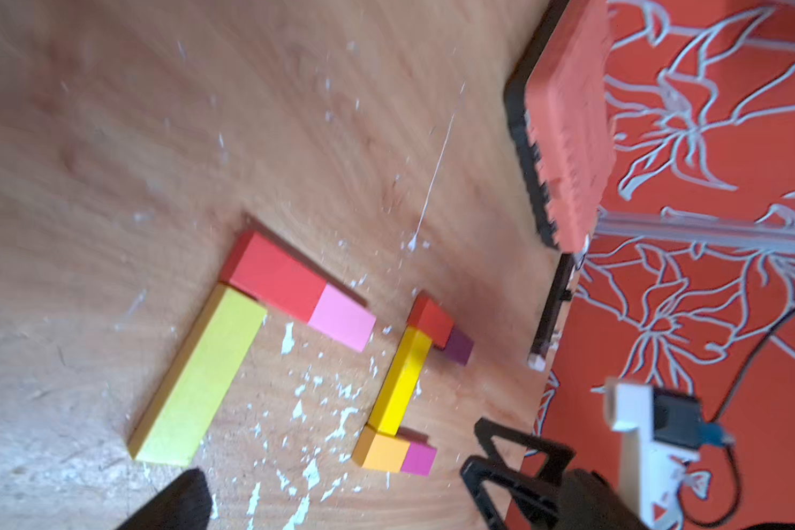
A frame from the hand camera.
From the camera's view, which side of the long yellow block at column 200, row 377 faces away from the magenta block at column 342, row 318, right or left, so a sideways reach there won't hit the magenta block at column 342, row 318?
Answer:
Left.
Is nudging the long yellow block at column 200, row 377 to the left in the camera frame the way to close the gap between it and the gripper?
Answer:
No.
